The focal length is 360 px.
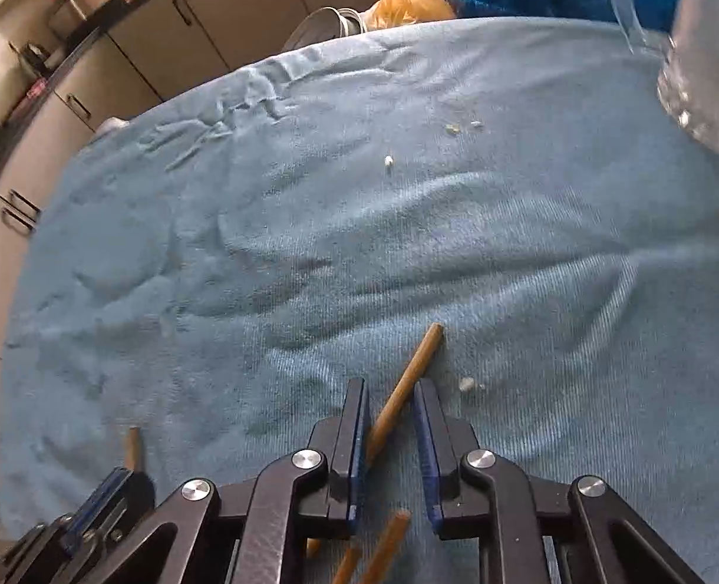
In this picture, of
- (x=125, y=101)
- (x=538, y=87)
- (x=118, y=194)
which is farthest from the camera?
(x=125, y=101)

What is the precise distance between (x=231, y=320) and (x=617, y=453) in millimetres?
170

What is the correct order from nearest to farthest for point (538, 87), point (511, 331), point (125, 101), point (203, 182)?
point (511, 331)
point (538, 87)
point (203, 182)
point (125, 101)

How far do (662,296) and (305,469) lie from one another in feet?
0.472

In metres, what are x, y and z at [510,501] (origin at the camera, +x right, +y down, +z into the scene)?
(0.030, 0.042, 0.060)

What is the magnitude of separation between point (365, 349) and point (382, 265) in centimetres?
3.5

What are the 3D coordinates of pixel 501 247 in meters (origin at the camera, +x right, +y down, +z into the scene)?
(0.057, -0.018, 0.137)

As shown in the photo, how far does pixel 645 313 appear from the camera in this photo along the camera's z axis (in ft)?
0.357

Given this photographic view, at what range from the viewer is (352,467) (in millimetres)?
77

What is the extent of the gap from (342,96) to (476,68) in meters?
0.085

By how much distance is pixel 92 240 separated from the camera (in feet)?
0.758

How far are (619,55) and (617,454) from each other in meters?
0.249

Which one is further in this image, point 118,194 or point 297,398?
point 118,194

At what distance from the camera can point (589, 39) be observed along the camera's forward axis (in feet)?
0.565

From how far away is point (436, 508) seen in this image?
2.64 inches

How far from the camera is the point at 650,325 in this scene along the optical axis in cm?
10.7

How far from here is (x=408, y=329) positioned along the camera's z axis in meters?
0.135

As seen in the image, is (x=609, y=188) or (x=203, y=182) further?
(x=203, y=182)

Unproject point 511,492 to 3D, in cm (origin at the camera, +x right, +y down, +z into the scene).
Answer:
(3.1, 4.2, 6.2)

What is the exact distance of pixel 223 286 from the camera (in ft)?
0.554

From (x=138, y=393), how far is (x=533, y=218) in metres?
0.211

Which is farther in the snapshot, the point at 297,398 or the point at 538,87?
the point at 538,87

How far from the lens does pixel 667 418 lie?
0.303 ft
